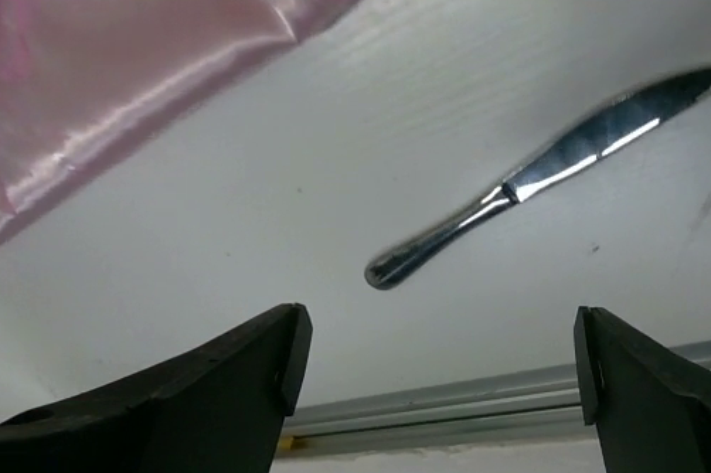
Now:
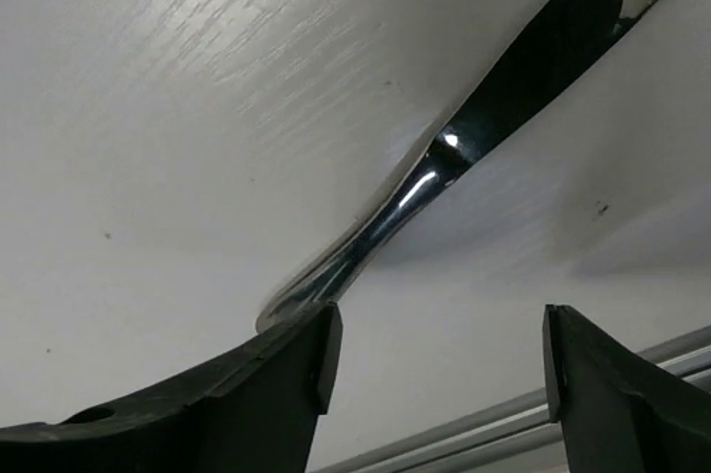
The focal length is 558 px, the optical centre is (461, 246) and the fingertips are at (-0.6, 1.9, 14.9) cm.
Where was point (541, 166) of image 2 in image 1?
[562, 213]
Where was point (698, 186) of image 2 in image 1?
[655, 248]
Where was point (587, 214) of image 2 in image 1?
[586, 249]
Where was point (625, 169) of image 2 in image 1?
[611, 226]
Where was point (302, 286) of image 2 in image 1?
[404, 250]
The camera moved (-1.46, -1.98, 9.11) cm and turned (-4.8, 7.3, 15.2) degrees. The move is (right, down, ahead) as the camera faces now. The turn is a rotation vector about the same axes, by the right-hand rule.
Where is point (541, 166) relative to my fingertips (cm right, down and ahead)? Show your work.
In image 1: (562, 213)
Lens distortion: small
Corrected for the turn = (562, 213) rotated by (4.8, -7.3, -15.2) degrees = (473, 151)
Disparity in x = 473 - 541 = -68 px
Pixels from centre = 473 - 461 = 12 px
Depth = (focal length * move right - pixels from centre * move ahead) / disparity = (558 * (-1.46) - 12 * 9.11) / (-68) = (-814.68 - 109.32) / (-68) = -924 / (-68) = 13.6 cm
Right of the camera = (x - centre x) * depth / focal length = (541 - 461) * 13.6 / 558 = 1.9 cm
Down from the camera = (y - centre y) * depth / focal length = (166 - 246) * 13.6 / 558 = -1.9 cm
From the fingertips = (right, down, depth) - fingertips = (1.9, -1.9, 13.6) - (-0.6, 1.9, 14.9) = (2.5, -3.8, -1.3) cm
Is that point where the fingertips would close? no
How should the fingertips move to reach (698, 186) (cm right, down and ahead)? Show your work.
In image 1: (655, 248)
Lens distortion: small
Corrected for the turn = (655, 248) rotated by (4.8, -7.3, -15.2) degrees = (568, 162)
Disparity in x = 568 - 698 = -130 px
Pixels from centre = 568 - 461 = 107 px
Depth = (focal length * move right - pixels from centre * move ahead) / disparity = (558 * (-1.46) - 107 * 9.11) / (-130) = (-814.68 - 974.77) / (-130) = -1789.45 / (-130) = 13.8 cm
Right of the camera = (x - centre x) * depth / focal length = (698 - 461) * 13.8 / 558 = 5.9 cm
Down from the camera = (y - centre y) * depth / focal length = (186 - 246) * 13.8 / 558 = -1.5 cm
From the fingertips = (right, down, depth) - fingertips = (5.9, -1.5, 13.8) - (-0.6, 1.9, 14.9) = (6.5, -3.4, -1.1) cm
Is that point where the fingertips would close? no
